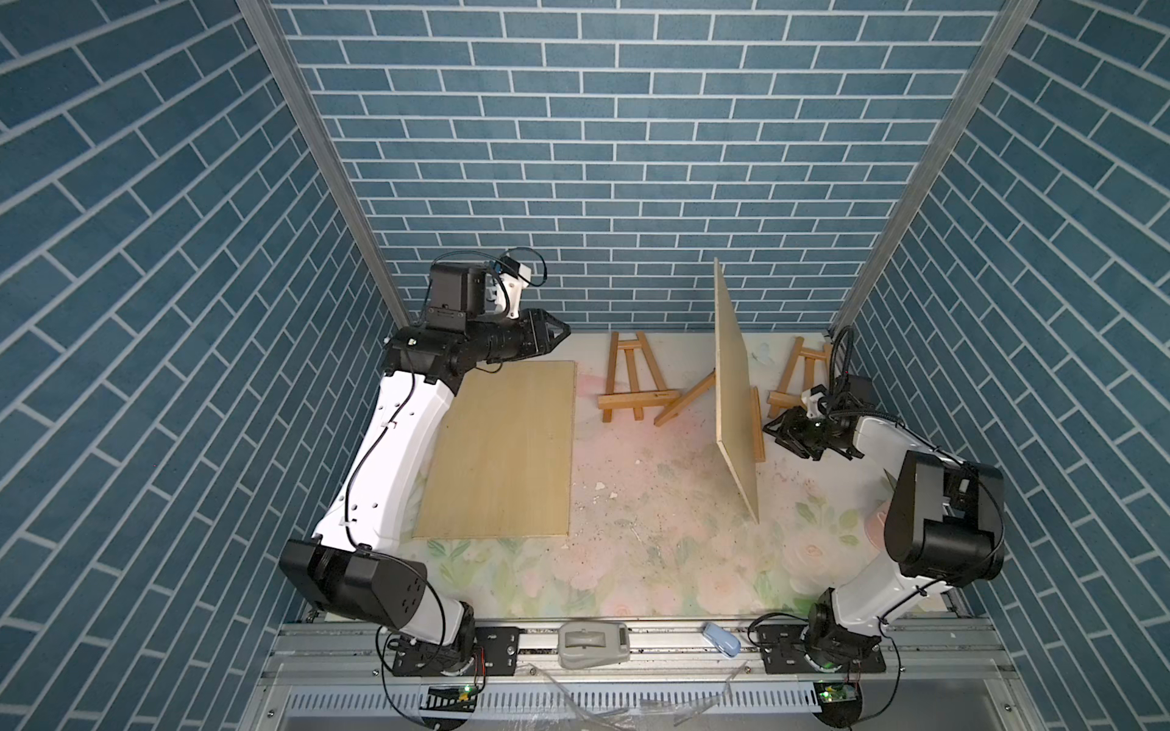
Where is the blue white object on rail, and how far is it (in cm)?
(728, 642), 74.4 cm
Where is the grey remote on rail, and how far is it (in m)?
(582, 646), 0.719 m
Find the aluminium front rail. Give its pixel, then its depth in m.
(326, 675), 0.745 m
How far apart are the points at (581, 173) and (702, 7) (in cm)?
34.0
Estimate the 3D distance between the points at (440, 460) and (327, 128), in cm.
68.9
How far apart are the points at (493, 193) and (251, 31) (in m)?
0.436
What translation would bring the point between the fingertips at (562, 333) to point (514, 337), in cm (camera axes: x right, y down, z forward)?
-5.6, 1.4, -10.2
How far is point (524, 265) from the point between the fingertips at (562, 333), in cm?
12.1
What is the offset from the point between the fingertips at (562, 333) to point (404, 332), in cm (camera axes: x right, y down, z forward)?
-15.4, 1.7, -21.6
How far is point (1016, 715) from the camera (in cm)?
70.4
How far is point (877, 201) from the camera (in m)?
0.978
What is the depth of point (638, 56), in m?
0.765
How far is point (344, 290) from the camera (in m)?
0.970
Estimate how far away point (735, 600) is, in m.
0.811
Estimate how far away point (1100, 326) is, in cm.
60.3
